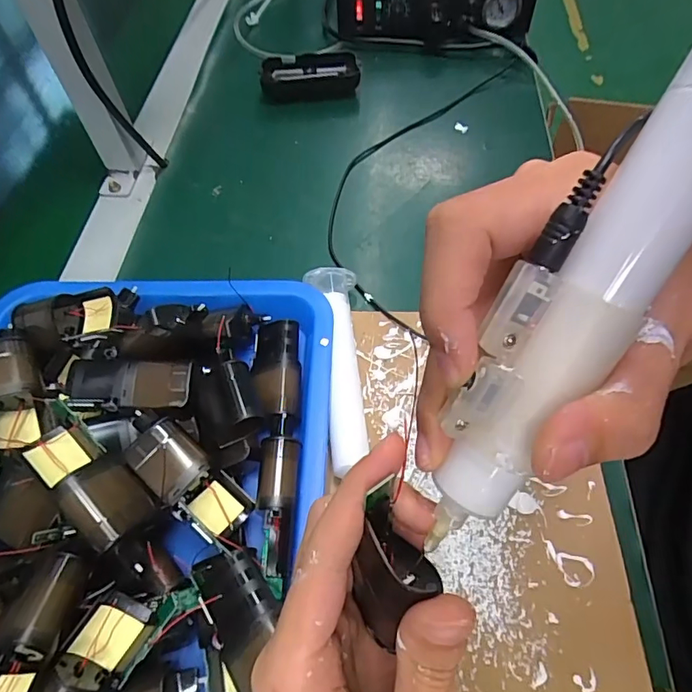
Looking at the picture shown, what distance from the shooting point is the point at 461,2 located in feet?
1.903

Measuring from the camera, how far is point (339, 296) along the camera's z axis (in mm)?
374

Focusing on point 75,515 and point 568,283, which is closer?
point 568,283

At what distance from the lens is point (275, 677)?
0.153m

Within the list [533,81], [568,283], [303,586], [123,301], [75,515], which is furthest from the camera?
[533,81]

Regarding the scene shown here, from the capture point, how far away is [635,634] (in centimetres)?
27.0

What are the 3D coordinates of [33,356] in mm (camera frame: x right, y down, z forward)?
(-209, 7, 328)

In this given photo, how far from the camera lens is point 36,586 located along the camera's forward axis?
0.762 ft

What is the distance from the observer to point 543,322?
132 mm

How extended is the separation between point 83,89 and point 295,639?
0.462m

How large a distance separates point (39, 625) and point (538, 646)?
0.253 metres

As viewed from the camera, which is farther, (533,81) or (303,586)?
(533,81)

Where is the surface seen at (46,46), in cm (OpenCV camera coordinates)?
(-24.1, -24.1, 39.3)

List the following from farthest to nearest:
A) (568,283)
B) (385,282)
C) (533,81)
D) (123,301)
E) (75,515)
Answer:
1. (533,81)
2. (385,282)
3. (123,301)
4. (75,515)
5. (568,283)

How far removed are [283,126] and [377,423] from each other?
0.363m

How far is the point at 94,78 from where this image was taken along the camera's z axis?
0.411 m

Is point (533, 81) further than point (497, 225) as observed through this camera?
Yes

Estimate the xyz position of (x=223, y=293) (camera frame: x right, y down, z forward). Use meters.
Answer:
(-0.092, -0.040, 0.370)

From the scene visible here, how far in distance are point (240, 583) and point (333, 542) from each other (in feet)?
0.399

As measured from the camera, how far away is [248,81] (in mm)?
573

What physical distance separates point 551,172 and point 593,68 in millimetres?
2247

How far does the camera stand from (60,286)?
380 mm

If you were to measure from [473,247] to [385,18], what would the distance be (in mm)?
617
